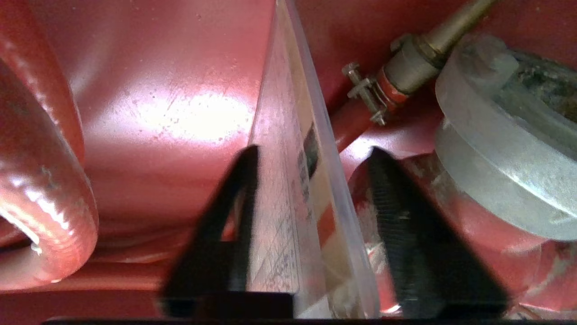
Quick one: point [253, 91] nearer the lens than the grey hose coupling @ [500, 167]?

Nope

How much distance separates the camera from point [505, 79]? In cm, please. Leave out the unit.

11.0

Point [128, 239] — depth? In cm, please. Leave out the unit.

28.5

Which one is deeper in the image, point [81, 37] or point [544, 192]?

point [81, 37]

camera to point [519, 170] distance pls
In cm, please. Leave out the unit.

9.9

